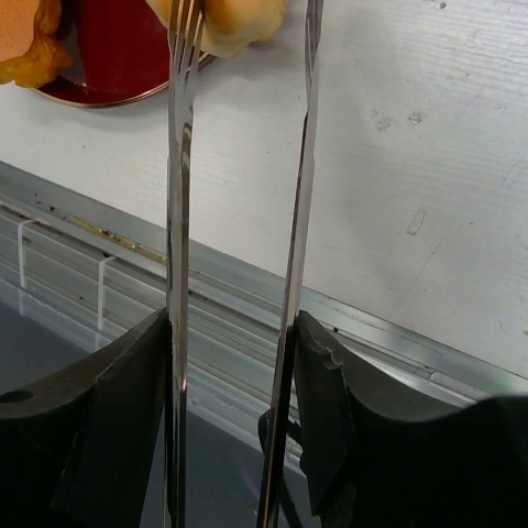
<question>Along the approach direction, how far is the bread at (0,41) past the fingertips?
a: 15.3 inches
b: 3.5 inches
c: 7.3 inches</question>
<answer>c</answer>
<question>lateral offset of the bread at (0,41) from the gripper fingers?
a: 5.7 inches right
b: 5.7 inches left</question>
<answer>b</answer>
